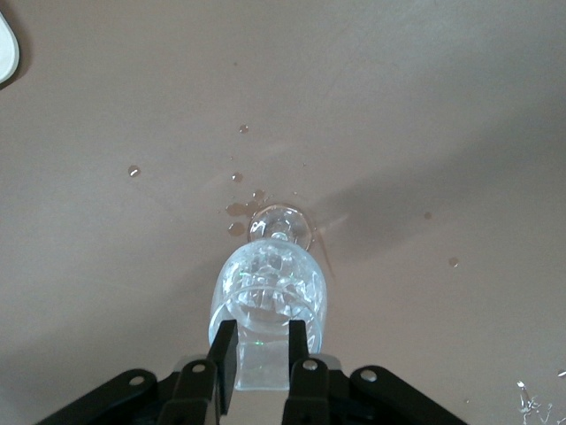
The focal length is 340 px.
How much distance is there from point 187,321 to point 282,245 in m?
0.21

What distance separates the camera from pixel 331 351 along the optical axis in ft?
1.36

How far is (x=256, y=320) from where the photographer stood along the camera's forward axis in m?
0.18

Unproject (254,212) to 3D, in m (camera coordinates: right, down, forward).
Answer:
(-0.034, -0.002, 0.378)

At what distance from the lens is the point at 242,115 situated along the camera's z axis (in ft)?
1.17

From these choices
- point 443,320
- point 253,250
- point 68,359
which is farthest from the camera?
point 68,359

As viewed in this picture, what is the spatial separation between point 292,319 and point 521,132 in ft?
1.06

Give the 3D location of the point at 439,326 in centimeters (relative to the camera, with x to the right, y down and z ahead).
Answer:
(18.2, 13.2, 39.9)

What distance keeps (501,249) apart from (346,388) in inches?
13.48

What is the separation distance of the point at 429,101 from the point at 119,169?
33.5 centimetres

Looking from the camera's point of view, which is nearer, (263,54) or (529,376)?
(263,54)

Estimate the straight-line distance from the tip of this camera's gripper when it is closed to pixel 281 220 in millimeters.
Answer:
219

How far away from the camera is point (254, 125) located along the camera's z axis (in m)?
0.36

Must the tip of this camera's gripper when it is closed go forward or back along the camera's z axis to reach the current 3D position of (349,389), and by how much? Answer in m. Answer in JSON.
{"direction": "back", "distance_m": 0.054}

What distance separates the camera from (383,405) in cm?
9.6

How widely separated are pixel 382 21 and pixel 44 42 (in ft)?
1.12

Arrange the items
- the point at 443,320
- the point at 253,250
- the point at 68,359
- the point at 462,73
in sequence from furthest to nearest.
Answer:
1. the point at 68,359
2. the point at 443,320
3. the point at 462,73
4. the point at 253,250

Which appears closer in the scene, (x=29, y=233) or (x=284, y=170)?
(x=284, y=170)

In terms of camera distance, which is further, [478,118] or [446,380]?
[446,380]

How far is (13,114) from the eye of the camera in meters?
0.37

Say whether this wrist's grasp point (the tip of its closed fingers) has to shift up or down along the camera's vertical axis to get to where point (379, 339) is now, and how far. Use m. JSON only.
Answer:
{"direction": "down", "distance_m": 0.090}

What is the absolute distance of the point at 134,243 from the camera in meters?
0.39

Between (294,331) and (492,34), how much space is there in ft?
1.14

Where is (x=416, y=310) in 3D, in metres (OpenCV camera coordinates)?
(0.153, 0.112, 0.396)

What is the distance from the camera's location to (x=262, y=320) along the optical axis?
19.1 centimetres

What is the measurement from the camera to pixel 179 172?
14.64 inches

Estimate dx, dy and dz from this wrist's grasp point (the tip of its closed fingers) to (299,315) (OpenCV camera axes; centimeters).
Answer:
(1.8, -0.8, 1.0)
